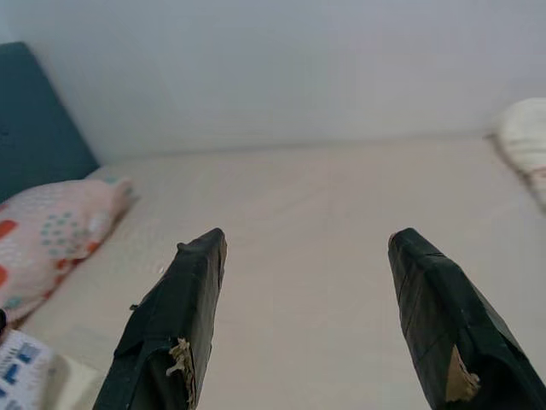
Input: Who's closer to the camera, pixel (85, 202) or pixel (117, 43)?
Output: pixel (85, 202)
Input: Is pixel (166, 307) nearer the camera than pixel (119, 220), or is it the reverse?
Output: pixel (166, 307)
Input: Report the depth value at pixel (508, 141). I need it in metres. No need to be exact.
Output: about 0.70 m
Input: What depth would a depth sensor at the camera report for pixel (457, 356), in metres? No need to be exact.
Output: about 0.06 m
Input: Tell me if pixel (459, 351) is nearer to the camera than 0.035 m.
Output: no
